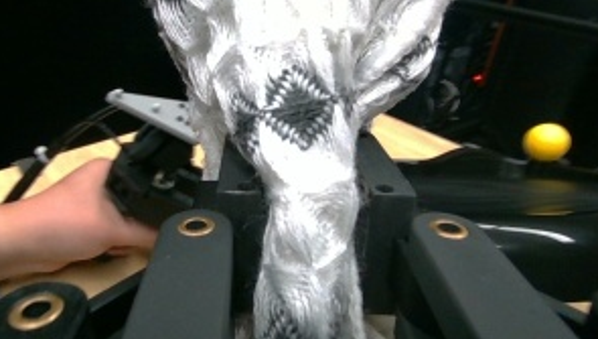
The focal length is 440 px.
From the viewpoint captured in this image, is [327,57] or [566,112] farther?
[566,112]

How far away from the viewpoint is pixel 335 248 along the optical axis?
73 mm

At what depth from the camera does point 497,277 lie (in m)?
0.067

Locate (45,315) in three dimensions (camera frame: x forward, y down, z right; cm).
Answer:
(5.7, 2.0, -3.4)

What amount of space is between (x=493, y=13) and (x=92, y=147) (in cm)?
105.0

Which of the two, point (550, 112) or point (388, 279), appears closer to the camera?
point (388, 279)

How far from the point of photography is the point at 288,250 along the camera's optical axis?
7.2 cm

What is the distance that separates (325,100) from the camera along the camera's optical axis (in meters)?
0.073

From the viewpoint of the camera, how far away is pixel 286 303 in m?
0.072

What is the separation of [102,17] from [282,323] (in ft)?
3.972

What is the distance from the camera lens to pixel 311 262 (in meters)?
0.072

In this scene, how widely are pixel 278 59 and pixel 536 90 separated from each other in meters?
1.769

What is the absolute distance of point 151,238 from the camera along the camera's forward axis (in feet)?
1.123

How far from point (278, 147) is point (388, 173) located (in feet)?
0.086

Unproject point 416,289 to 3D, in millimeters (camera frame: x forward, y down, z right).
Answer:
(78, 20, 20)

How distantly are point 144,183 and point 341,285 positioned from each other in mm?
271

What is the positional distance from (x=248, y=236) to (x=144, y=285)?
0.024m

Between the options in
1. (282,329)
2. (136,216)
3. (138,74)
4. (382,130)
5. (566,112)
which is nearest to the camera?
(282,329)

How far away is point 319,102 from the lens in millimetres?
73

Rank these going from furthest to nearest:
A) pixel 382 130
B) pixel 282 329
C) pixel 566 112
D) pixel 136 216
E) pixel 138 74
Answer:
pixel 566 112 > pixel 138 74 > pixel 382 130 > pixel 136 216 > pixel 282 329

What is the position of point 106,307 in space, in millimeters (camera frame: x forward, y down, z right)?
(67, 22, -30)

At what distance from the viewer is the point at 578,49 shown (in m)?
1.483

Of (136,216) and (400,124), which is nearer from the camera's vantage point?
(136,216)
